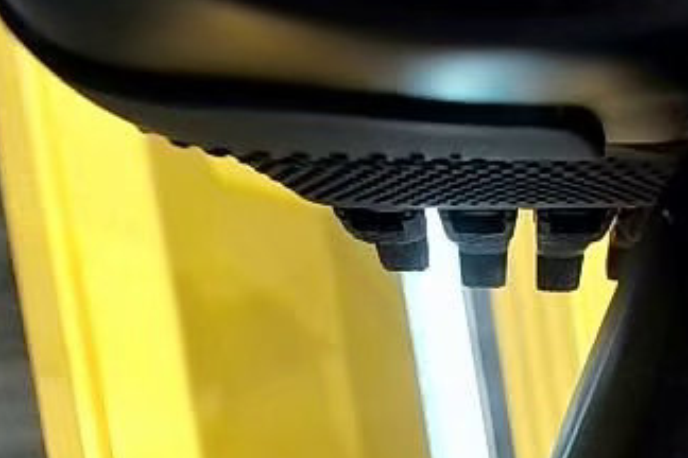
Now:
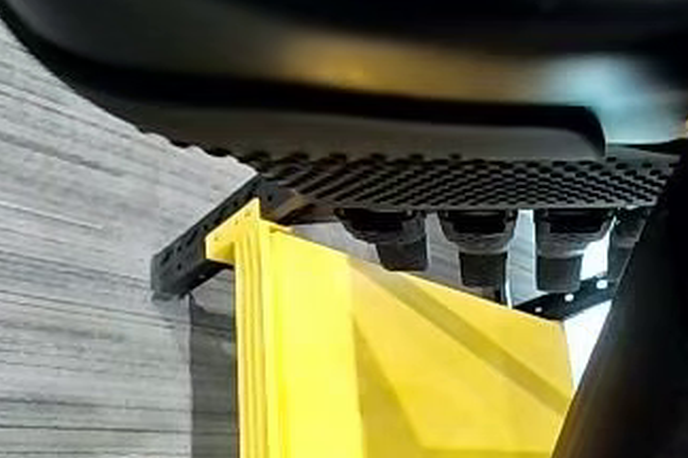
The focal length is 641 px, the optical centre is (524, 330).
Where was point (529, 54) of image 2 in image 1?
on the gripper
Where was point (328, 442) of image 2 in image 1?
[111, 147]
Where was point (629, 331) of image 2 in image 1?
on the gripper
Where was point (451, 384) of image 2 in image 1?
hidden
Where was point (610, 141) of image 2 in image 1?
on the gripper
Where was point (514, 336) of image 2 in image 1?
hidden
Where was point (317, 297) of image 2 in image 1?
out of view
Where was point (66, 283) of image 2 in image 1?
out of view
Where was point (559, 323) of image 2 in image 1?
hidden
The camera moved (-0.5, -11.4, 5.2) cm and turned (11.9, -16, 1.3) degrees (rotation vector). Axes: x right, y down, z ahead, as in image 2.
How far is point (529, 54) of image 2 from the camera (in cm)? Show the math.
Match in image 1: it moves with the camera, so can't triangulate
Depth by eye ≈ 5.1 cm
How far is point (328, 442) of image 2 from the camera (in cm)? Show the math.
Match in image 1: (111, 147)
Lens distortion: small
With the camera's turn undone = (111, 147) rotated by (-11.9, 16, -1.3) degrees = (338, 305)
Parallax in y = 305 − 442 = -137 px
Pixels from centre = 305 − 330 = -25 px
Depth = (focal length × move down − pixels from centre × move ahead) / parallax = (641 × (-11.4) − (-25) × 5.2) / (-137) = (-7307.4 − (-130)) / (-137) = -7177.4 / (-137) = 52.4 cm
